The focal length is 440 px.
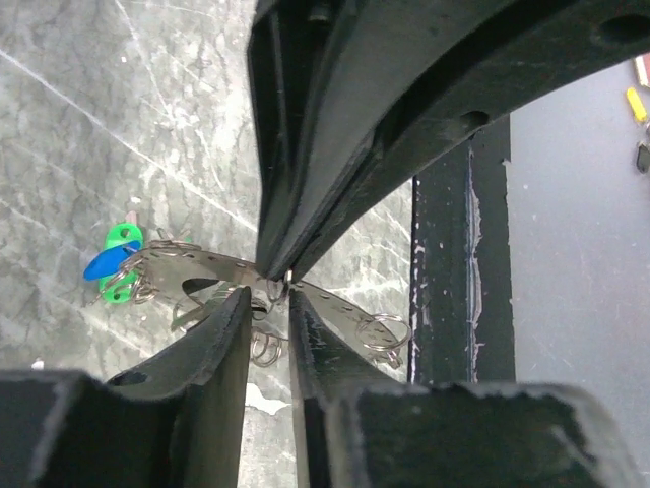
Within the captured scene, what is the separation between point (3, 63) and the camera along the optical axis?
0.807 feet

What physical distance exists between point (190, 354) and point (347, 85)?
6.3 cm

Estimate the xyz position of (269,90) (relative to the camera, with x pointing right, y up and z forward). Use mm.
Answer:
(-18, 48, 137)

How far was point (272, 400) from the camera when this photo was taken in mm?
288

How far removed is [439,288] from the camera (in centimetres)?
38.6

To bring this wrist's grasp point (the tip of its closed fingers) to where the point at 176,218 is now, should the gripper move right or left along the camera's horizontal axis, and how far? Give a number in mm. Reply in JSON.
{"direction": "left", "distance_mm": 79}

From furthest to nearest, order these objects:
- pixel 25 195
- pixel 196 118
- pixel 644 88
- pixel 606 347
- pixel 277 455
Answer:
pixel 644 88 → pixel 606 347 → pixel 196 118 → pixel 277 455 → pixel 25 195

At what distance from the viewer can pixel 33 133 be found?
24.6cm

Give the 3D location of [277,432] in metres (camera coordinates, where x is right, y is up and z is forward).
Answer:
(-0.031, -0.124, 0.285)

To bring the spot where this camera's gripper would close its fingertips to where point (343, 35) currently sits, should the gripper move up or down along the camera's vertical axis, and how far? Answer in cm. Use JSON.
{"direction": "up", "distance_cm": 5.5}

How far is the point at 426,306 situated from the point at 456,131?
288mm

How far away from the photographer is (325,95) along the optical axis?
0.296ft

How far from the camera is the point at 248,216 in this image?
0.31 meters

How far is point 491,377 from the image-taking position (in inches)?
15.28

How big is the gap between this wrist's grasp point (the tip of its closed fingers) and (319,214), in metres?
0.04

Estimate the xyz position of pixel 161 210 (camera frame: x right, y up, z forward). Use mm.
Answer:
(-106, 21, 276)

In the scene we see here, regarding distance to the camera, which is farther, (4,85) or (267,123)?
(4,85)

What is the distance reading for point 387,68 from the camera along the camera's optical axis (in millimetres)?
84

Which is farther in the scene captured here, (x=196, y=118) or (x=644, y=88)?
(x=644, y=88)

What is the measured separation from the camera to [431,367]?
36.2 centimetres

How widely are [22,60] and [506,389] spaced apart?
319 millimetres

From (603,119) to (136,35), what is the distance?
581 mm

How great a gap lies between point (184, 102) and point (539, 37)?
0.27m

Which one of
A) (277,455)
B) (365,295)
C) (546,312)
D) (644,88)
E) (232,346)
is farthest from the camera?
(644,88)

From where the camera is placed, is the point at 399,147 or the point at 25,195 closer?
the point at 399,147

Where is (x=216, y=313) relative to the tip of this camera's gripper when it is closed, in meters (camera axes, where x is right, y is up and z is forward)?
(-0.010, 0.000, -0.033)

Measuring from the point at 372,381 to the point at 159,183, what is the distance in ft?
0.80
